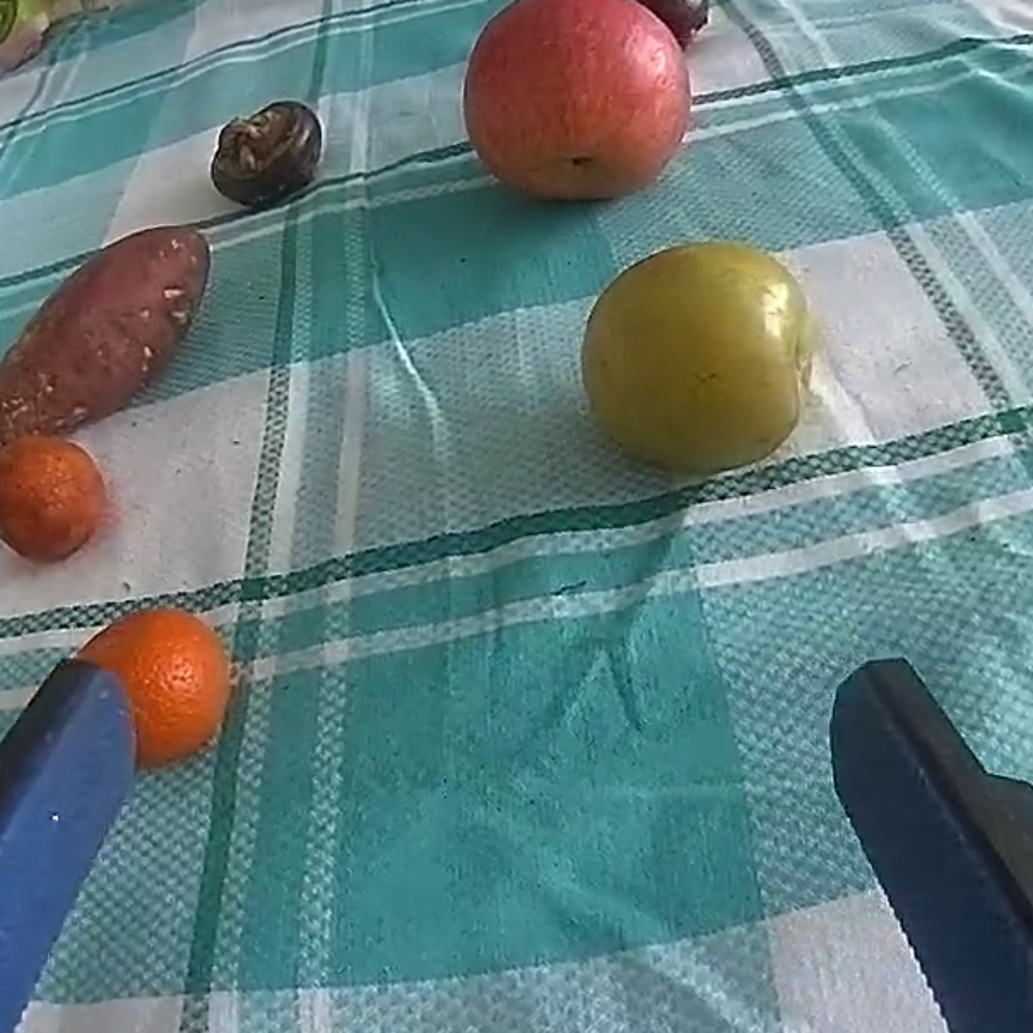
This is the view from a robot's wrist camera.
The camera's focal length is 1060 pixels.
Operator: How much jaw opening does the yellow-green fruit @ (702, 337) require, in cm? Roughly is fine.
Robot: 5 centimeters
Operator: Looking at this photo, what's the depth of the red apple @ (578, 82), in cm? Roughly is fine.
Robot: The camera is 28 centimeters from the red apple @ (578, 82).
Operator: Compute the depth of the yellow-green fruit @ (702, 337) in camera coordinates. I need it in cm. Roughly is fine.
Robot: It's about 20 centimeters away.
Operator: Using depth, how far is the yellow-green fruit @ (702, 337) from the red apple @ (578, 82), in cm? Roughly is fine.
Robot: Roughly 10 centimeters in a straight line.
